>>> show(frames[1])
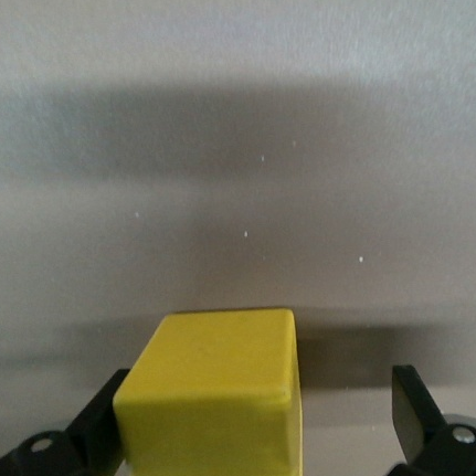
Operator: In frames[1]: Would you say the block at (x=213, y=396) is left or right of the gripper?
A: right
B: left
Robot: B: left
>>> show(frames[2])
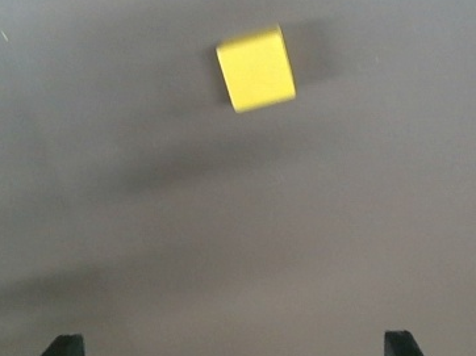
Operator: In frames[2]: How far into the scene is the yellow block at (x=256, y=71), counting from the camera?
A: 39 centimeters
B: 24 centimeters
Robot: A: 39 centimeters
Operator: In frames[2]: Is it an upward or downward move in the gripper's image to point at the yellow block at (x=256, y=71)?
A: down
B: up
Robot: B: up
